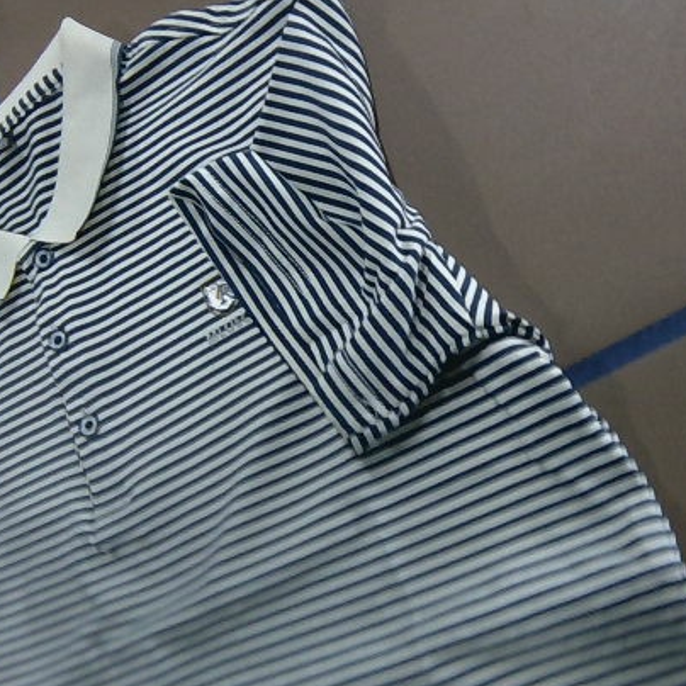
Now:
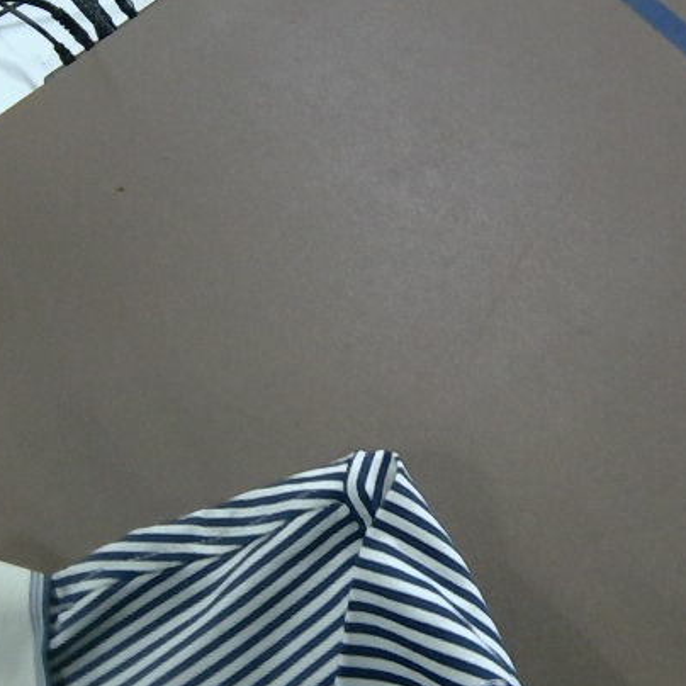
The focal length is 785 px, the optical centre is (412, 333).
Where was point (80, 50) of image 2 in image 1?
out of view
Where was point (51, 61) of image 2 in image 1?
out of view
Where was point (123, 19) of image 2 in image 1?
out of view
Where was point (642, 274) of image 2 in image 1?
out of view
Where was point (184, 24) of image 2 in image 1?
out of view
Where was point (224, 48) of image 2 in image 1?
out of view
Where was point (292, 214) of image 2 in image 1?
out of view
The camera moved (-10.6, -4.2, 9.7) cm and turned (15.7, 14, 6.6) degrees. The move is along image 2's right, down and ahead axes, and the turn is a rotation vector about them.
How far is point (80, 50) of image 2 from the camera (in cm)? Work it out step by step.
In image 1: out of view, so can't triangulate
Depth by eye: about 50.1 cm
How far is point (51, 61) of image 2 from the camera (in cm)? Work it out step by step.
In image 1: out of view, so can't triangulate
Depth by eye: about 51.4 cm
